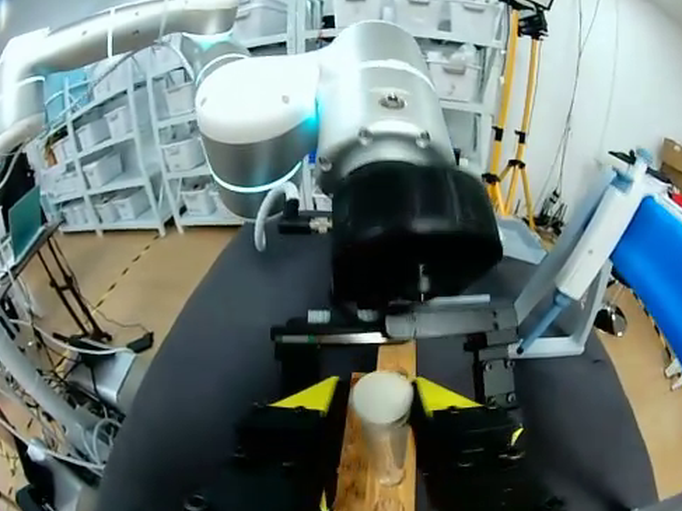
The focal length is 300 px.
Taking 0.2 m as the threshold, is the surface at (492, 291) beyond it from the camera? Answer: yes
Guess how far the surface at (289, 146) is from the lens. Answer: 0.2 m
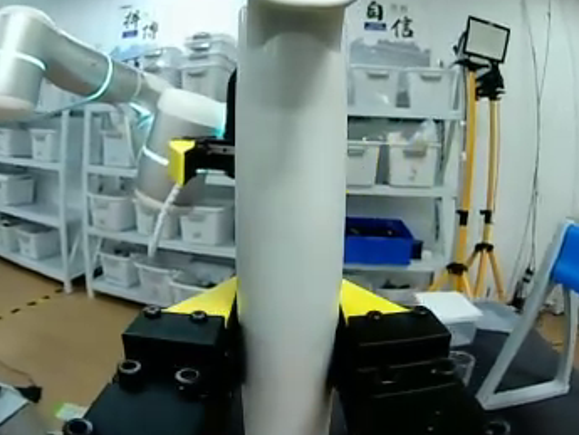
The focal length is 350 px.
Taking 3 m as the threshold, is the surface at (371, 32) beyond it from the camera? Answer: no
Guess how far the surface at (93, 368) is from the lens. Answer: 1.5 m
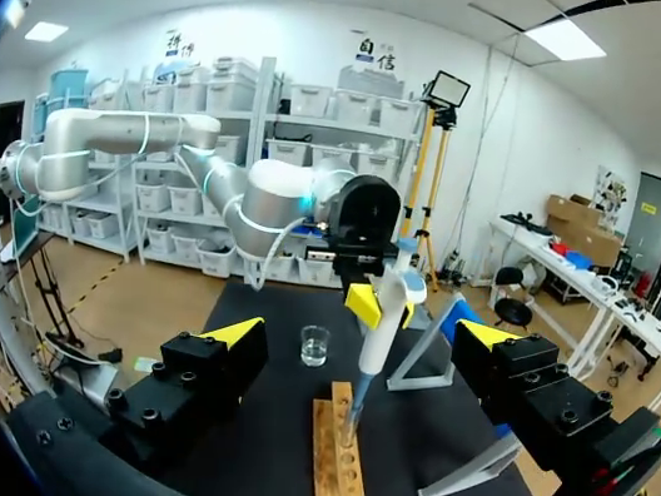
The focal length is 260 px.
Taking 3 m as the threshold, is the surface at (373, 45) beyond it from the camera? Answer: no
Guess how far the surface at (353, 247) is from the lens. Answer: 0.3 m
